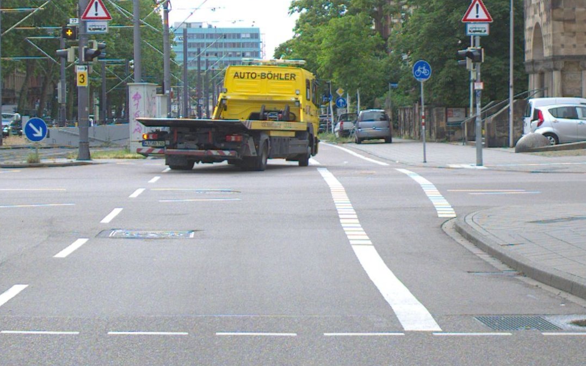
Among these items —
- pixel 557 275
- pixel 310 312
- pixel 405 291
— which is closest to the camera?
pixel 310 312

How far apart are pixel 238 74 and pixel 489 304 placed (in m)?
34.6

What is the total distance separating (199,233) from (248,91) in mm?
26136

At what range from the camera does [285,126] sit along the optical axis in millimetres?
44702

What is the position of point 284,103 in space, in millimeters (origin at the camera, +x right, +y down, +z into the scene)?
(-218, -2064, 48768)

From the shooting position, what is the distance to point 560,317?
44.5ft

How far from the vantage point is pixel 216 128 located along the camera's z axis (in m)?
41.7

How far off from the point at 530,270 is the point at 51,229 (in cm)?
680

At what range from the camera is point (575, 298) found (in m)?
15.3

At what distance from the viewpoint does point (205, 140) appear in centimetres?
4188

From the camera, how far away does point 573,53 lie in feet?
236

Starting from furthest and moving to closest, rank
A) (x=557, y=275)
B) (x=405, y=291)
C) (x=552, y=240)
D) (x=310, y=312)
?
(x=552, y=240)
(x=557, y=275)
(x=405, y=291)
(x=310, y=312)

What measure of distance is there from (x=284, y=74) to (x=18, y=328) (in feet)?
119

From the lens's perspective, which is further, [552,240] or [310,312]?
[552,240]

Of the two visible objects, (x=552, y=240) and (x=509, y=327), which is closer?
(x=509, y=327)

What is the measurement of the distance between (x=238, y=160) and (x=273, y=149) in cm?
244

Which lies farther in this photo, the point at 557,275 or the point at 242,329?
the point at 557,275

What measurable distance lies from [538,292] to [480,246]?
596 centimetres

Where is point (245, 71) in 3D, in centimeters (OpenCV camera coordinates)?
(-126, -291, 4902)

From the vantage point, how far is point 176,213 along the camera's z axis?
87.1ft

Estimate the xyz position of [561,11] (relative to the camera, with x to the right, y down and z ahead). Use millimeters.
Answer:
(10589, -6697, 73335)

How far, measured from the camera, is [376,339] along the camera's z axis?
12196mm

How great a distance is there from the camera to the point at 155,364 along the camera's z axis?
10.8 meters
